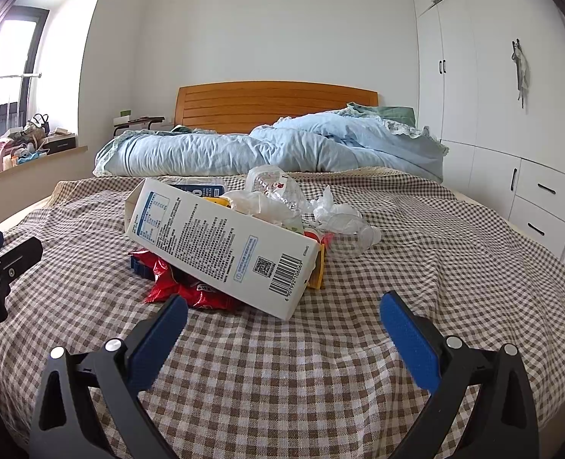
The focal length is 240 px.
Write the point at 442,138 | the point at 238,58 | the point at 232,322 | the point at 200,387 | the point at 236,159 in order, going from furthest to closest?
the point at 238,58 > the point at 442,138 > the point at 236,159 > the point at 232,322 > the point at 200,387

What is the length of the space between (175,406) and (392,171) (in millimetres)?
779

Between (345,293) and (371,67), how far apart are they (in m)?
2.163

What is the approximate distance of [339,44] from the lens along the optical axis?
155.5 cm

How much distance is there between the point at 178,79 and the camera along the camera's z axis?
1.683 meters

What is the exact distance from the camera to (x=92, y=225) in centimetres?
35.0

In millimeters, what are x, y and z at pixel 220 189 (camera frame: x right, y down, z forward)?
(-107, -68, 389)

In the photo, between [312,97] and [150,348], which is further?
[312,97]

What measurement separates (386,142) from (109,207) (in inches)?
33.45

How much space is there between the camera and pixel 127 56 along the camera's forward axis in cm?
139.2

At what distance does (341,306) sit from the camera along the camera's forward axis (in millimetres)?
236

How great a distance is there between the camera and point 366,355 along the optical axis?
0.163 m

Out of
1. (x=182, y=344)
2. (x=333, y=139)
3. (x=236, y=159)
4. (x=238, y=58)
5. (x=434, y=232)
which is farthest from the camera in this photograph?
(x=238, y=58)

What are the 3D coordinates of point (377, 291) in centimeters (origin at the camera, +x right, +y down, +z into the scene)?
(11.5, 7.4, 26.1)

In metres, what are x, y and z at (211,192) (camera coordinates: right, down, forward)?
(-0.121, -0.063, 0.384)

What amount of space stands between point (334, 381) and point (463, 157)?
1717 millimetres

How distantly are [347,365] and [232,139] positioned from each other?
0.805 m

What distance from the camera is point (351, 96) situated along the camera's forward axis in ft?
5.605

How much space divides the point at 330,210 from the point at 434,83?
1.958 m

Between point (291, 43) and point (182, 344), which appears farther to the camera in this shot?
point (291, 43)

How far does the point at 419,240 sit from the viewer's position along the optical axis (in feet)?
1.243

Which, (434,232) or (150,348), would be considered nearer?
(150,348)

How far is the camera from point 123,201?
18.51 inches
